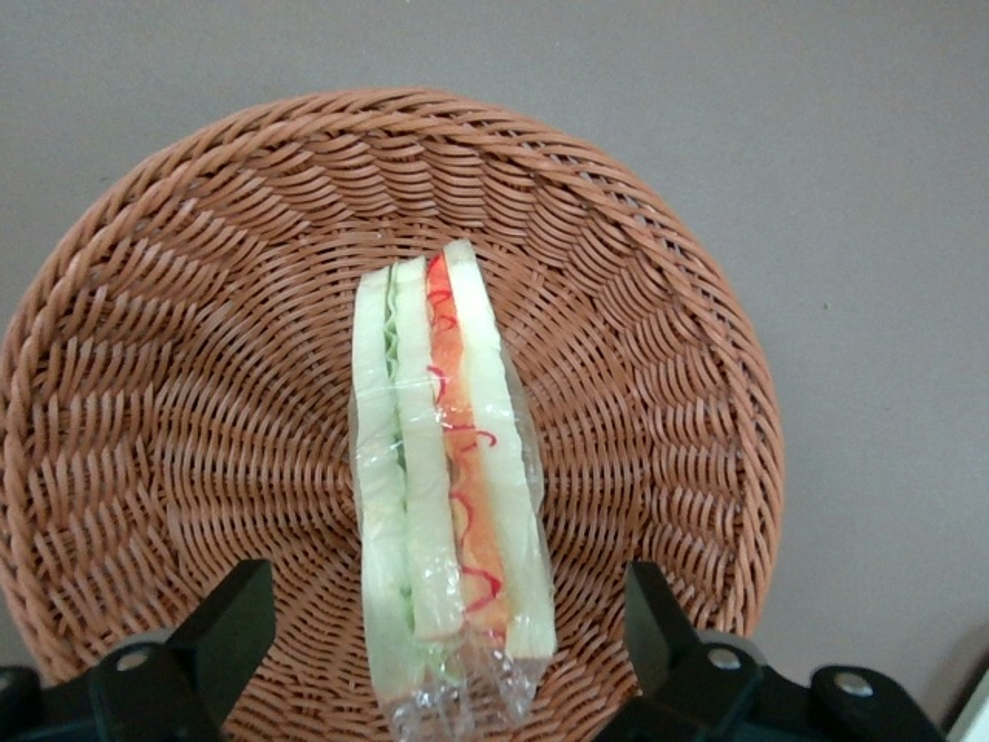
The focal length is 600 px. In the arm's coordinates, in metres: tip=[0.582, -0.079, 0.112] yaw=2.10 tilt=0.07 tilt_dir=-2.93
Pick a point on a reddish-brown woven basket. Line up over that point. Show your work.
Reddish-brown woven basket: pixel (649, 373)
Spot straight below the gripper: (454, 571)
Gap right in the image ≈ 0.078 m
Gap up in the image ≈ 0.046 m
Image right, in the arm's axes = (cos(yaw), sin(yaw)) = (cos(2.10), sin(2.10)) = (-0.505, 0.863)
Image up, in the arm's axes = (-sin(yaw), cos(yaw)) = (-0.863, -0.505)
Move = gap right × image right + gap up × image up = 0.078 × (-0.505, 0.863) + 0.046 × (-0.863, -0.505) = (-0.079, 0.044) m
Goal = tip + move = (0.582, -0.079) + (-0.079, 0.044) = (0.503, -0.035) m
Length of the move = √((-0.079)² + 0.044²) = 0.090 m
Lined up to begin with (within 0.02 m)? 0.090 ≥ 0.02, so no
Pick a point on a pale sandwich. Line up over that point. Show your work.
Pale sandwich: pixel (448, 510)
Spot straight below the gripper: (454, 571)
Gap right in the image ≈ -0.001 m
Gap up in the image ≈ 0.017 m
Image right, in the arm's axes = (cos(yaw), sin(yaw)) = (cos(2.10), sin(2.10)) = (-0.505, 0.863)
Image up, in the arm's axes = (-sin(yaw), cos(yaw)) = (-0.863, -0.505)
Move = gap right × image right + gap up × image up = -0.001 × (-0.505, 0.863) + 0.017 × (-0.863, -0.505) = (-0.014, -0.009) m
Goal = tip + move = (0.582, -0.079) + (-0.014, -0.009) = (0.568, -0.088) m
Length of the move = √((-0.014)² + (-0.009)²) = 0.017 m
Lined up to begin with (within 0.02 m)? 0.017 < 0.02, so yes
